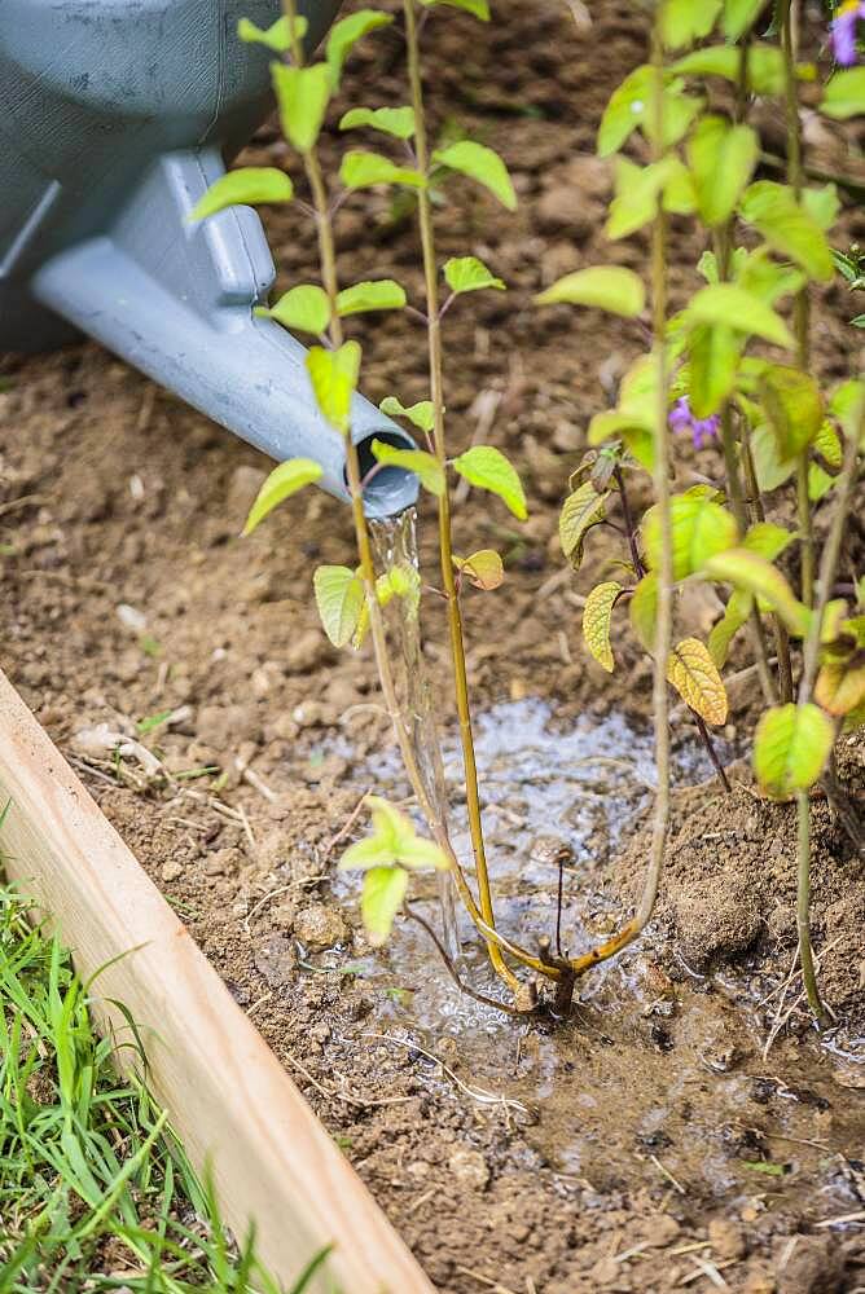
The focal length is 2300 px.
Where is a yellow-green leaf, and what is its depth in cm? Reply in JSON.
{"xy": [598, 290], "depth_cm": 100.4}
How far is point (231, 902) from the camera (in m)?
1.44
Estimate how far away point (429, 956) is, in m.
1.43
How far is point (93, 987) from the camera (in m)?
1.33
